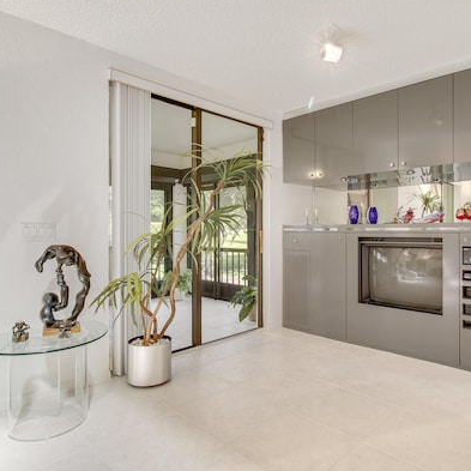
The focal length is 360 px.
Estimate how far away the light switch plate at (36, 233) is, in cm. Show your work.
Edges: (20, 232), (56, 232)
Real size: about 25.0 cm
Size in the image = 56 - 20 = 36 px
Depth = focal length * real size / size in the image = 360 * 25.0 / 36 = 250.0 cm
